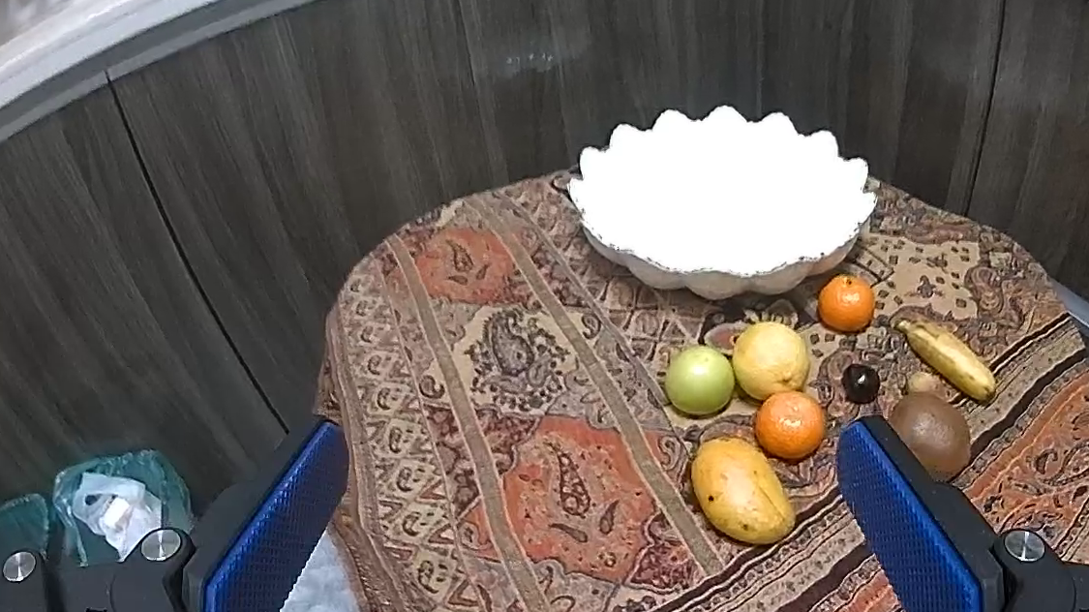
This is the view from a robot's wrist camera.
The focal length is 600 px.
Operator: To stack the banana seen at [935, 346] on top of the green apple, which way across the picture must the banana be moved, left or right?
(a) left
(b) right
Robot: a
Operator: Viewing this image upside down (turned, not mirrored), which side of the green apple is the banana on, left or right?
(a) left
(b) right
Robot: a
